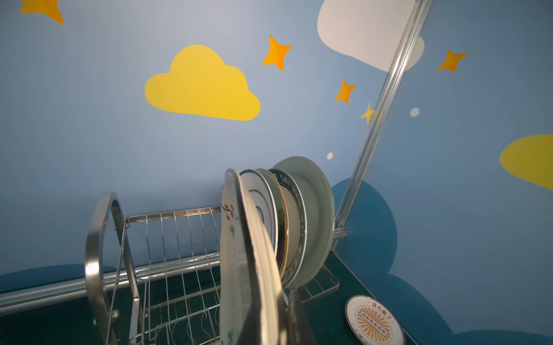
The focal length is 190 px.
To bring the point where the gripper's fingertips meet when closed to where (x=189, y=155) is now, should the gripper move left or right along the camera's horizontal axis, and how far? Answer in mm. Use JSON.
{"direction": "left", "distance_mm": 208}

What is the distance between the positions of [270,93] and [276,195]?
0.316 m

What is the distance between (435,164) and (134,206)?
0.838 m

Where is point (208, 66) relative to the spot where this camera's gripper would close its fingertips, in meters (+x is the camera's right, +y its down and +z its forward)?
(-0.138, -0.288, 0.314)

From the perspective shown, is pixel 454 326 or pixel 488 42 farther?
pixel 454 326

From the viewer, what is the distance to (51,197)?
0.399m

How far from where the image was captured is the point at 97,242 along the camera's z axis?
0.666 ft

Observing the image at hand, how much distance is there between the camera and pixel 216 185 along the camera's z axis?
1.814 feet

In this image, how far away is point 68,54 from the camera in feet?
1.055

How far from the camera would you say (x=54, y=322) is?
44.5 cm

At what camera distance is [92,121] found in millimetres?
372

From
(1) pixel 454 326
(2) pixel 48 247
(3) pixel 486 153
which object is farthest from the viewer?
(1) pixel 454 326

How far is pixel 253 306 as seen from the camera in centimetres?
7.4

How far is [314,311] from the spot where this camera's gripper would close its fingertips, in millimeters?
619

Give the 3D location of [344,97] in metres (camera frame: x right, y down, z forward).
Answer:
(0.223, -0.257, 0.602)

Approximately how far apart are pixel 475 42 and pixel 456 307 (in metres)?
0.670

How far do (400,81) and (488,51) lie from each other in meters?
0.191

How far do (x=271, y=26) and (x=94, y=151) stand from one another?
0.448 m

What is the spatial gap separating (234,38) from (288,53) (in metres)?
0.133

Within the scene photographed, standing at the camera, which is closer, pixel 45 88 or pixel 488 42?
pixel 45 88

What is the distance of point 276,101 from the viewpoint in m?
0.512

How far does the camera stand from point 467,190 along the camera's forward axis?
0.519m

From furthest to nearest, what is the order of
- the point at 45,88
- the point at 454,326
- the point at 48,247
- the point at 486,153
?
the point at 454,326 > the point at 486,153 > the point at 48,247 > the point at 45,88

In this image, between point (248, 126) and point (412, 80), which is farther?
point (412, 80)

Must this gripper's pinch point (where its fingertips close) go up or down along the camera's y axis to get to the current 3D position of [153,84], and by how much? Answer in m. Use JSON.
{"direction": "up", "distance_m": 0.241}

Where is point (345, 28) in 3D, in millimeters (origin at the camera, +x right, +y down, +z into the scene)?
(186, -381, 498)

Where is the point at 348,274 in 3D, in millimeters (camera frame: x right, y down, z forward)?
(302, 331, 775)
